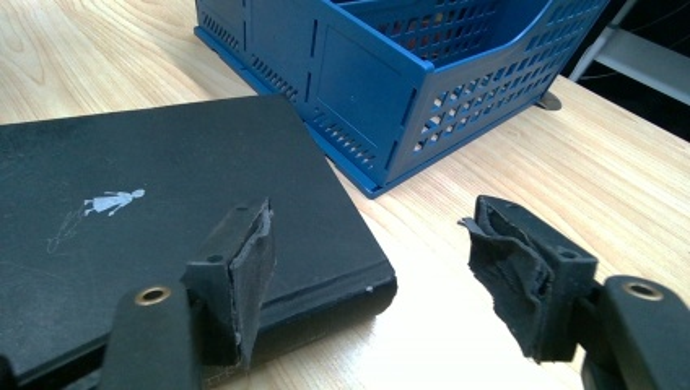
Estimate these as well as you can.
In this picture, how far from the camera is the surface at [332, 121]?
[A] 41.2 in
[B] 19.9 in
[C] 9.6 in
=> C
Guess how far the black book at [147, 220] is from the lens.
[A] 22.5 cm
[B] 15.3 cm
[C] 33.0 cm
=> B
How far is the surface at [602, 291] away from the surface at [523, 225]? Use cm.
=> 2.1 cm.
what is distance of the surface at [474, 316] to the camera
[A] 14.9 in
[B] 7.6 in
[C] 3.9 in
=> B
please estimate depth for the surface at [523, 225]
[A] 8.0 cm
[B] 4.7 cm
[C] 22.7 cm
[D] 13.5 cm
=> A
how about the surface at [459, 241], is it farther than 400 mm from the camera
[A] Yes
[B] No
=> B
